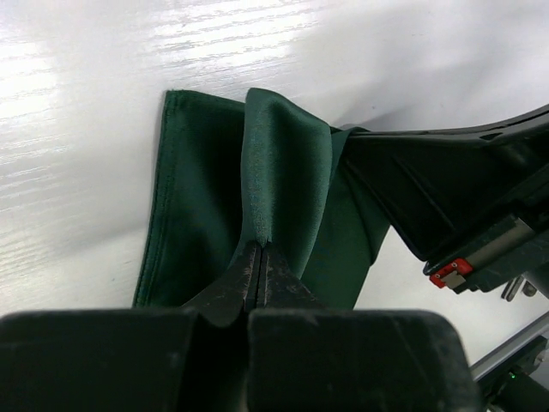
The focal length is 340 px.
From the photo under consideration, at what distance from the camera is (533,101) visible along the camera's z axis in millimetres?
283

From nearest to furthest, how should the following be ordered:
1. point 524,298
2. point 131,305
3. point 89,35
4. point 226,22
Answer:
point 89,35, point 226,22, point 131,305, point 524,298

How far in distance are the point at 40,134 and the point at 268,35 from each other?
109 mm

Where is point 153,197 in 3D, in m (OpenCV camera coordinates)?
(-0.060, -0.006, 0.163)

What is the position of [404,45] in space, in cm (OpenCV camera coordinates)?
(7.6, -9.9, 19.9)

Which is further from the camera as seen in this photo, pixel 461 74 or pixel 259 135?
pixel 461 74

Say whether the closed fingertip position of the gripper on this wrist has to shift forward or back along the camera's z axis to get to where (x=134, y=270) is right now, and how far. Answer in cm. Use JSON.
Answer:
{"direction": "forward", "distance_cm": 2.2}

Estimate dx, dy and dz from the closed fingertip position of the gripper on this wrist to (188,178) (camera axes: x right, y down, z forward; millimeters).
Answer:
(-38, -32, 16)

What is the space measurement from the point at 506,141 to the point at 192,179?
0.457 feet

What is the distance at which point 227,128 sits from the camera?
0.544 ft

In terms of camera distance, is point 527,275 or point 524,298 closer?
point 527,275

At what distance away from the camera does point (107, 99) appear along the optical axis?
139 mm

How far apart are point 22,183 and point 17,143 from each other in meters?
0.016

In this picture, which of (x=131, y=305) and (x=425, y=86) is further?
(x=425, y=86)

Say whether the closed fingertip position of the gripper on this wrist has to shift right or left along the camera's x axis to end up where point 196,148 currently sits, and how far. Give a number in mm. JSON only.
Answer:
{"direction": "left", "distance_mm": 33}

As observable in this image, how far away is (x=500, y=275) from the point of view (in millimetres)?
140

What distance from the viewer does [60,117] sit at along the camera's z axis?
133mm

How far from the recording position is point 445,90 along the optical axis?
22.9 cm

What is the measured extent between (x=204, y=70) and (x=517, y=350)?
0.565 m

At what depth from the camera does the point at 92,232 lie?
155mm

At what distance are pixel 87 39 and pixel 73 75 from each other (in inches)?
0.59

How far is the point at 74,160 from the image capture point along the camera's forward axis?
0.464ft

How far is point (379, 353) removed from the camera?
0.102ft

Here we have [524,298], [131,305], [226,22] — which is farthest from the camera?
[524,298]

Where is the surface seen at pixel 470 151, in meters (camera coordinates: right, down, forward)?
(0.087, -0.027, 0.149)

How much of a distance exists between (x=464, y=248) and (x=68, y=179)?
17.4cm

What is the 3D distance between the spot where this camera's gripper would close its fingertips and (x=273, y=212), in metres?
0.019
